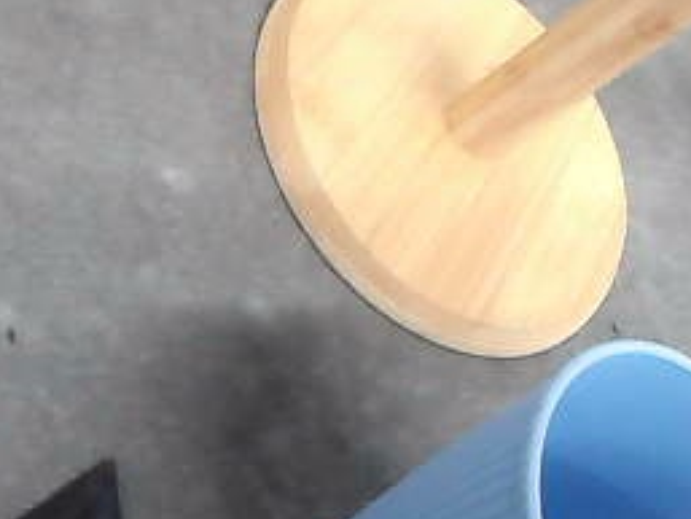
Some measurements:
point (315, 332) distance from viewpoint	35.9 cm
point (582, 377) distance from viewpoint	26.0 cm
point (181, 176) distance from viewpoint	35.5 cm
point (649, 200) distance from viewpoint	47.6 cm
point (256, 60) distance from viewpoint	38.7 cm
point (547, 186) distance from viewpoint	42.3 cm
